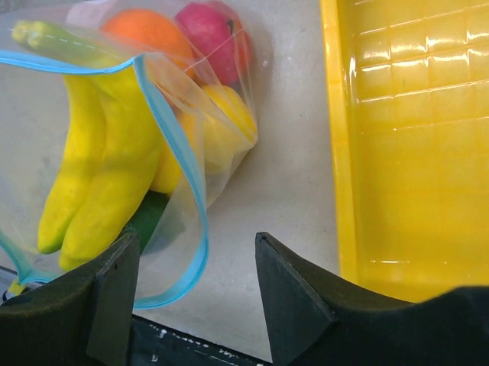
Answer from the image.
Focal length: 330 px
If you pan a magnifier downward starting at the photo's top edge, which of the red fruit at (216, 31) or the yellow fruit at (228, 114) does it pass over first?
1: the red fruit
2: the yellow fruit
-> 1
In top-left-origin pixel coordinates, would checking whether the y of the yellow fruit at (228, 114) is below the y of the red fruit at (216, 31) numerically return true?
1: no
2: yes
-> 1
